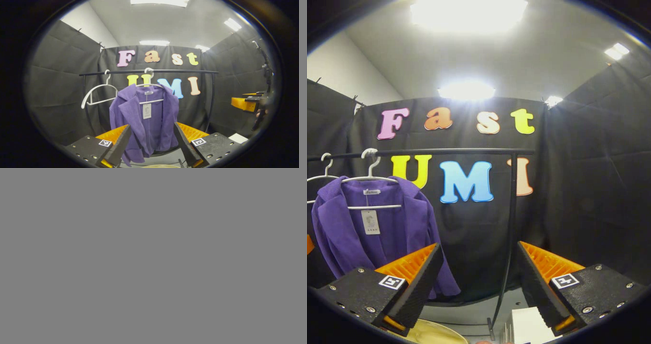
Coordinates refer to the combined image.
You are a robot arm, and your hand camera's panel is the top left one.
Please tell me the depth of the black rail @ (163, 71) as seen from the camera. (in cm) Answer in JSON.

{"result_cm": 44.0}

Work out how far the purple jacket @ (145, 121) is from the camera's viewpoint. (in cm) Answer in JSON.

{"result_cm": 42.4}

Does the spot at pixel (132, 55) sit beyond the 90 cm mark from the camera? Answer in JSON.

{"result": true}

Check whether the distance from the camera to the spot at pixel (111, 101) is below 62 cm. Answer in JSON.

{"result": false}

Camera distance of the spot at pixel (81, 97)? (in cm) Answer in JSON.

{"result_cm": 74.1}

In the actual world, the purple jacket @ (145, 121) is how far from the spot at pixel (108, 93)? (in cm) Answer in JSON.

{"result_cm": 83.0}

